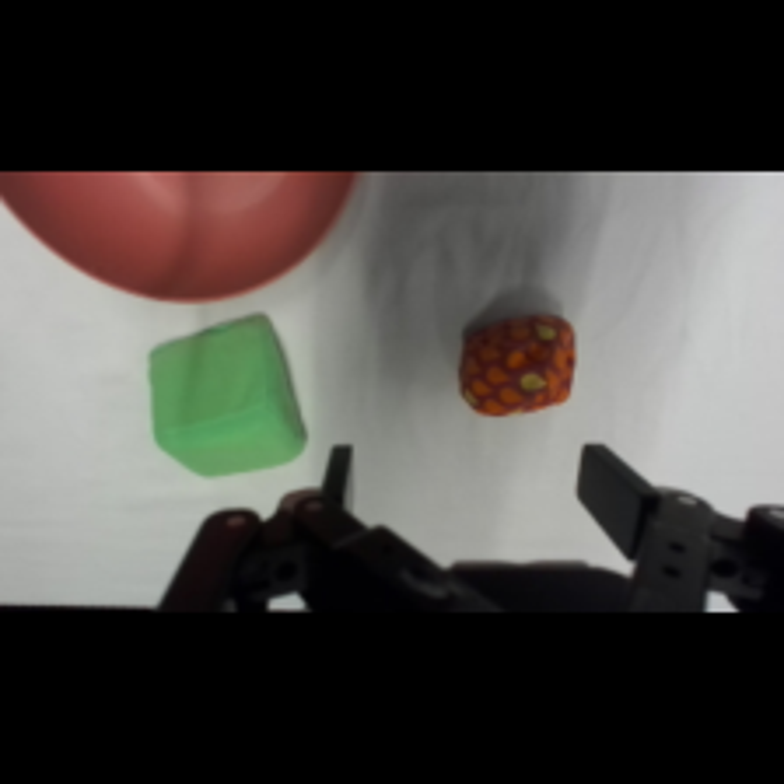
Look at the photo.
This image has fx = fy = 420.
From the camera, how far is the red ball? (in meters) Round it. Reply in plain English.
The camera is separated from the red ball by 0.23 m.

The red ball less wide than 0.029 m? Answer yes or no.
No

